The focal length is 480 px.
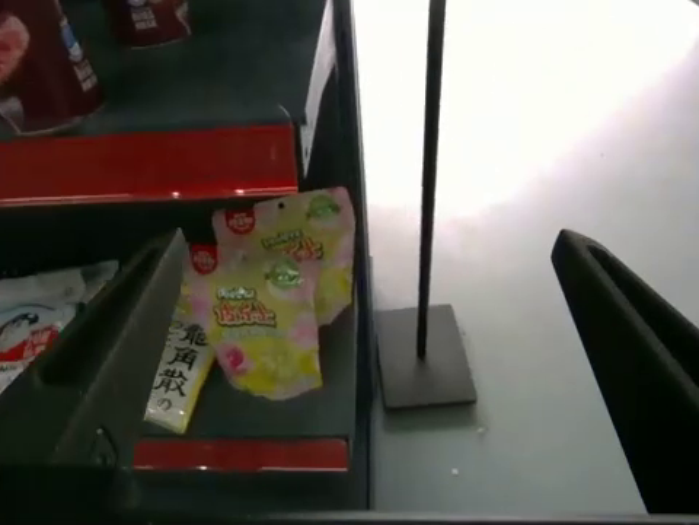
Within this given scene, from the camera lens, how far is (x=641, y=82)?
205.8 cm

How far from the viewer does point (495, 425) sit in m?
1.143

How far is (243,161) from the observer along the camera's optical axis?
0.281m

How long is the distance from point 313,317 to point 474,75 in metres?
1.958

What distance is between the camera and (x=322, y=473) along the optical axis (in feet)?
1.897

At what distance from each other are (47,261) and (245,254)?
0.460m

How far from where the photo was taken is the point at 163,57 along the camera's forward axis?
359 millimetres

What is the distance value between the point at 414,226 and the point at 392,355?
50.5 centimetres

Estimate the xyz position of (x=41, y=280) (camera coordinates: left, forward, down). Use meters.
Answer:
(0.464, 0.706, 0.028)

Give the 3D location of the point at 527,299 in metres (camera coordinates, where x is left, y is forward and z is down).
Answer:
(-0.503, 1.379, 0.105)

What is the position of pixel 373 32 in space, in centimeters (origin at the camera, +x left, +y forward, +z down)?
(-12.0, 240.8, -114.7)

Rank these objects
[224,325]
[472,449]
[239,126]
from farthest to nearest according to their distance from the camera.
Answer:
[472,449] > [224,325] > [239,126]

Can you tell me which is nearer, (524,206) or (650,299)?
(650,299)

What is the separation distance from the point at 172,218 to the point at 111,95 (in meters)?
0.425

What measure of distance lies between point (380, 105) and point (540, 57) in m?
0.816

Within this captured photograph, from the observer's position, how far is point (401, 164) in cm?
178.3

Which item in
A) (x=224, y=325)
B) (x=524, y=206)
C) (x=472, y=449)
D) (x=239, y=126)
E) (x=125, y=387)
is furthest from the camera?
(x=524, y=206)

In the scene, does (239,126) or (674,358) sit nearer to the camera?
(674,358)

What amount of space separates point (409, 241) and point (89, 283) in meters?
1.003

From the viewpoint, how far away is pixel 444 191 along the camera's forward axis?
1.688 m

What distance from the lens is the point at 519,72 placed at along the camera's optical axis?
7.072ft

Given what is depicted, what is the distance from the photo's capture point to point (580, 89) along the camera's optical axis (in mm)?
2048

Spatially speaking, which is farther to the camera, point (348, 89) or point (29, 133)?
point (348, 89)
